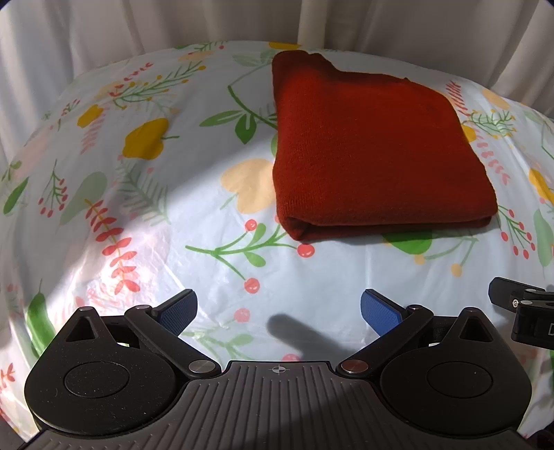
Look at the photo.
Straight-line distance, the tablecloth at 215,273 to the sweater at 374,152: 16.5cm.
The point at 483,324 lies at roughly 6.9cm from the camera.
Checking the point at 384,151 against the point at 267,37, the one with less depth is the point at 384,151.
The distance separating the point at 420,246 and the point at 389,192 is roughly 6.9cm.
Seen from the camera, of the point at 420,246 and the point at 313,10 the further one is the point at 313,10.
